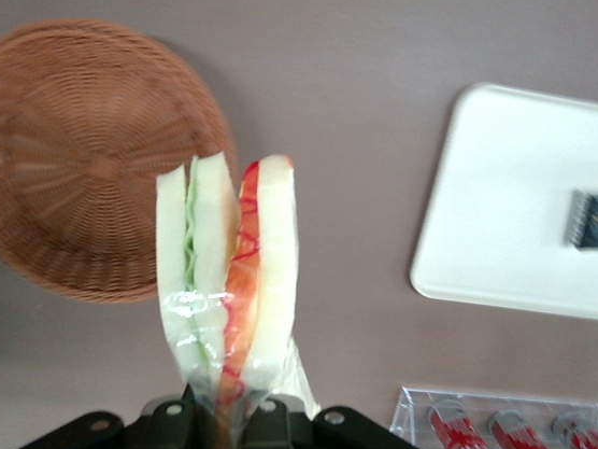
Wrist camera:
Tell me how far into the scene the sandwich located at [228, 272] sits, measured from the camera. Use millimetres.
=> 128 mm
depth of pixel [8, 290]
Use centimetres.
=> 51.2 cm
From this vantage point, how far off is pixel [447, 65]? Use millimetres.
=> 463 mm
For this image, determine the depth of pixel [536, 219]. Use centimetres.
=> 52.8 cm
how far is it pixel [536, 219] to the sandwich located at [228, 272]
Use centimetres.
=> 51.2 cm
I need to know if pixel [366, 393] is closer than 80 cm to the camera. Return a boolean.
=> true
